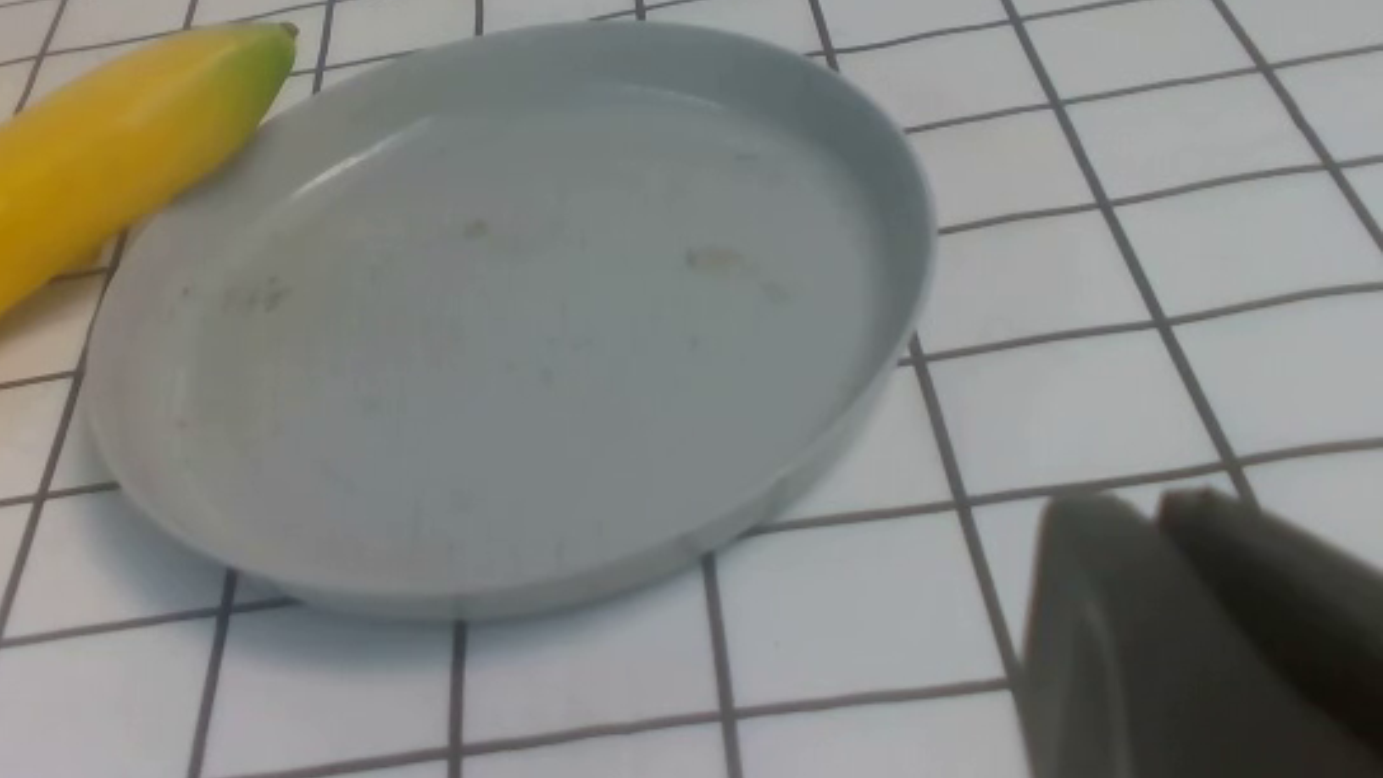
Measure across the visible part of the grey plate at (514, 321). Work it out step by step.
Real span ≈ 17.8 cm
Edges: (92, 414), (930, 234)
Span in pixels = √((930 − 92)² + (414 − 234)²) = 857 px
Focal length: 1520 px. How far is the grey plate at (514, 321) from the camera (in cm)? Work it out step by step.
Distance from the camera = focal length × real span ÷ span in pixels = 1520 × 17.8 ÷ 857 = 31.6 cm
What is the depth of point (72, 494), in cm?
32.8
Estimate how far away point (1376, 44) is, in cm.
35.9
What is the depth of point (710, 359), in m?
0.317
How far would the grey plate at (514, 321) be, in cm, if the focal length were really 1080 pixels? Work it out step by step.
Distance from the camera = focal length × real span ÷ span in pixels = 1080 × 17.8 ÷ 857 = 22.4 cm
